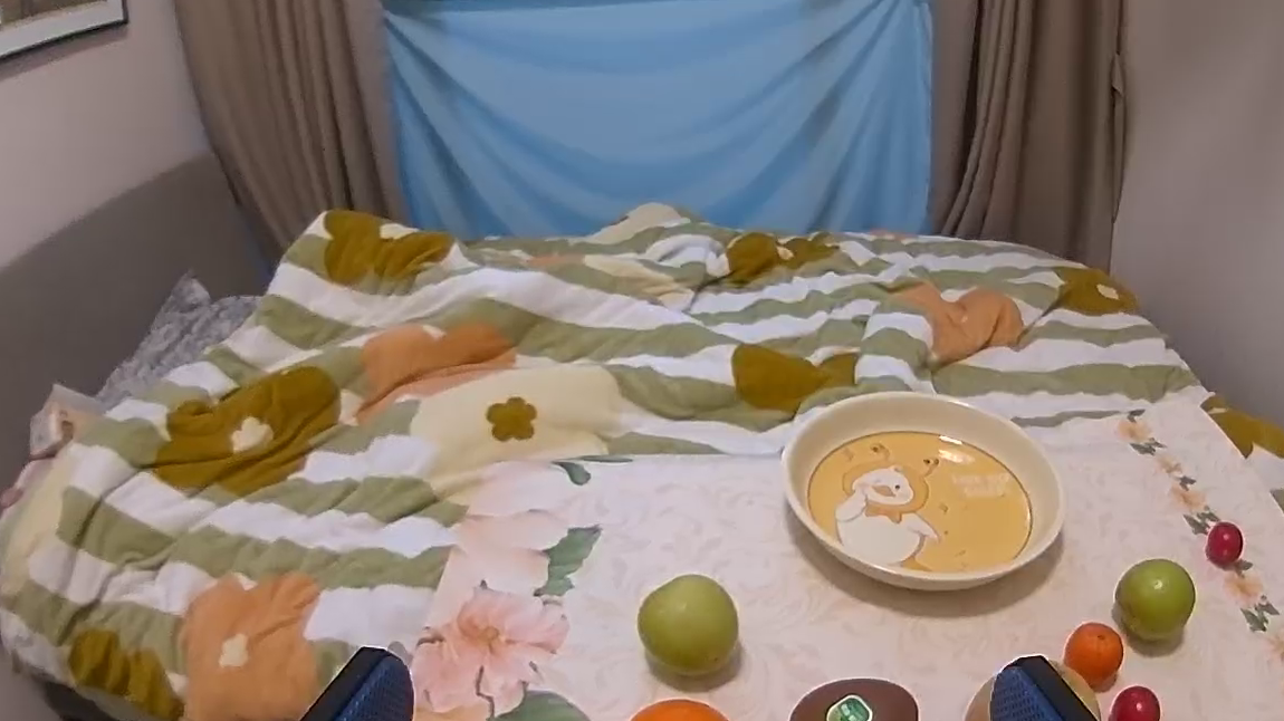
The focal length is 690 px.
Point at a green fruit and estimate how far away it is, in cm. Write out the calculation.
Location: (688, 624)
Edge pixels: (638, 625), (737, 625)
Span in the image = 737 - 638 = 99 px
Actual span ≈ 5.3 cm
Distance = focal length * actual span / span in the image = 690 * 5.3 / 99 = 36.9 cm
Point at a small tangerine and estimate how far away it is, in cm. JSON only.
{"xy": [1092, 651], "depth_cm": 33.5}
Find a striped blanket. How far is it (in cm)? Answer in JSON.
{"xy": [353, 470], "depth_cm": 85.3}
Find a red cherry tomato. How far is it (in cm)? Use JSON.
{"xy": [1134, 710], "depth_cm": 30.1}
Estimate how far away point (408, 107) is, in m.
1.435
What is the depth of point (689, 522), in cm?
48.0
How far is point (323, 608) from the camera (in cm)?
66.5
